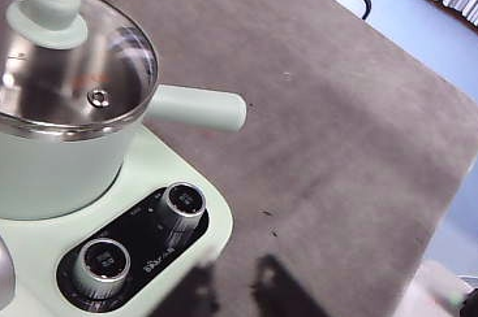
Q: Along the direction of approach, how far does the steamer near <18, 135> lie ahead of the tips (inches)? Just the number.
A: 8.3
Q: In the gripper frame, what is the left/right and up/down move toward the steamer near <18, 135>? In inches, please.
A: left: 4.9, down: 1.9
